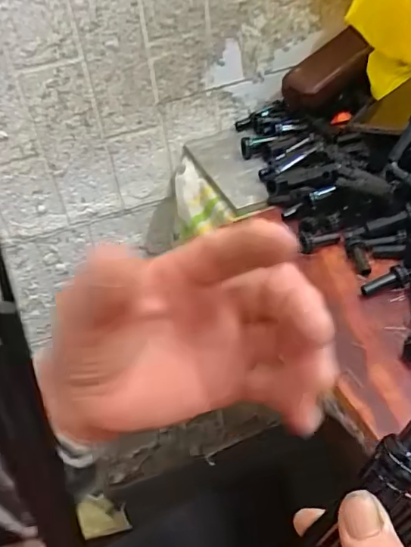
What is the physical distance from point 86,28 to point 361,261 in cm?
41.7

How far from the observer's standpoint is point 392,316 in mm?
408

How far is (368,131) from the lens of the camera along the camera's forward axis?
56.0 cm

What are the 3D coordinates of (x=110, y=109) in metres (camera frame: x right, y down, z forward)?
(-0.116, -0.197, 0.680)

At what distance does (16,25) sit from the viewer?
603 mm

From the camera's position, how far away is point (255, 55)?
70.2cm

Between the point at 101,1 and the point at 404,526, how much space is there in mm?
614

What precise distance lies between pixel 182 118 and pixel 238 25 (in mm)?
128

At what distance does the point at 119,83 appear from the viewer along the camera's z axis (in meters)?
0.666

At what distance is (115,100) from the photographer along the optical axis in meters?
0.676

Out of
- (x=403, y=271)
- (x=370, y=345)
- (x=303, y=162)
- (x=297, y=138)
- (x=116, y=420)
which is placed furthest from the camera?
(x=297, y=138)

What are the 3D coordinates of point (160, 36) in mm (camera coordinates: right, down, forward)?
(-52, -272, 656)

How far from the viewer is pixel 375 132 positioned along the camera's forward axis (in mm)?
547

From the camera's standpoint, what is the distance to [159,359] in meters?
0.244

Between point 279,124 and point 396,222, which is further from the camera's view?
point 279,124

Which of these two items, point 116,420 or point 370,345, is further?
point 370,345

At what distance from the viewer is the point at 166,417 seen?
248 mm

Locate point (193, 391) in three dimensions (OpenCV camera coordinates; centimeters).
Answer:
(-0.6, 6.0, 24.8)

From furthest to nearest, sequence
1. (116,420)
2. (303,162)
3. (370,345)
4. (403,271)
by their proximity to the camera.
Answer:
(303,162), (403,271), (370,345), (116,420)

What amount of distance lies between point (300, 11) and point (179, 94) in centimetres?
18.4

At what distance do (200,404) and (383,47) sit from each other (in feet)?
1.835

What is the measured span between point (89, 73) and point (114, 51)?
3.9cm

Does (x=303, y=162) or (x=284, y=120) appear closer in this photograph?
(x=303, y=162)
